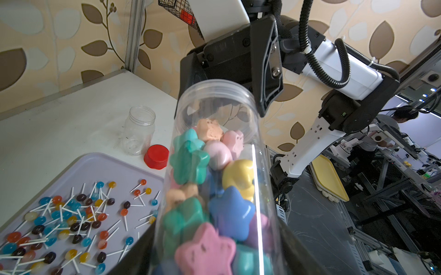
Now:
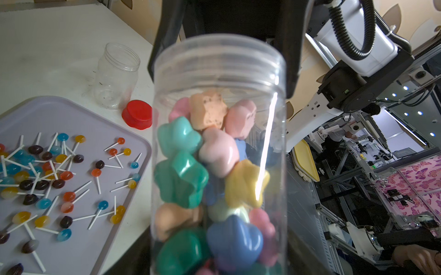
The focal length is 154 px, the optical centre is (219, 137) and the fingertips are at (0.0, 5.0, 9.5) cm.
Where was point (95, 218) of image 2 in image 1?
[123, 253]
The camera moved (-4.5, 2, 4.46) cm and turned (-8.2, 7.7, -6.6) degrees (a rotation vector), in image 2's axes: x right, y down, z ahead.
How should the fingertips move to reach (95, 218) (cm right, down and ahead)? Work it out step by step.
In image 1: (123, 253)
Lens distortion: small
Without the rotation = (123, 253) rotated by (8.2, -7.7, 6.6) degrees = (90, 218)
Disparity in x = 90 - 95 = -5 px, too small to triangulate
Depth ≈ 25.1 cm
Right of the camera ≈ -20.4 cm
Down from the camera ≈ 12.5 cm
Offset = (right, down, depth) - fingertips = (-20.4, 12.5, 25.1) - (0.0, 5.0, 9.5) = (-20.4, 7.5, 15.6) cm
Between the fingers? no
